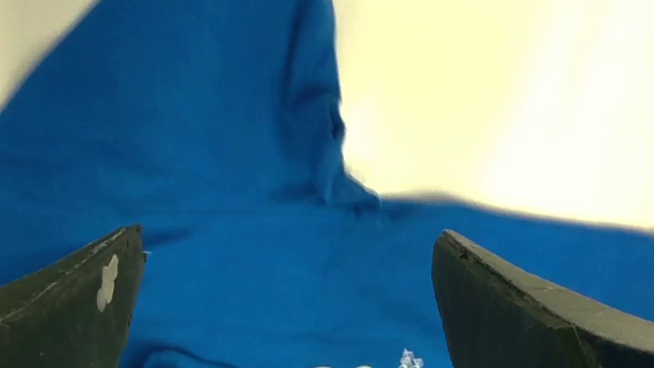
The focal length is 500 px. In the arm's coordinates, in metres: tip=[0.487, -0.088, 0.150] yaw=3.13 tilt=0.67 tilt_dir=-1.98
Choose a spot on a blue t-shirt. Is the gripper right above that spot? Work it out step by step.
Blue t-shirt: pixel (167, 127)
Where the gripper would land: (213, 155)
Gap right in the image ~ -0.023 m
Gap up in the image ~ 0.017 m
Image right, in the arm's axes = (cos(yaw), sin(yaw)) = (cos(3.13), sin(3.13)) = (-1.000, 0.012)
Image up, in the arm's axes = (-sin(yaw), cos(yaw)) = (-0.012, -1.000)
Move = gap right * image right + gap up * image up = -0.023 * (-1.000, 0.012) + 0.017 * (-0.012, -1.000) = (0.023, -0.017) m
New position = tip + move = (0.487, -0.088) + (0.023, -0.017) = (0.510, -0.105) m
Distance to move = sqrt(0.023**2 + (-0.017)**2) = 0.029 m
Lined up (within 0.02 m)? 0.029 >= 0.02, so no
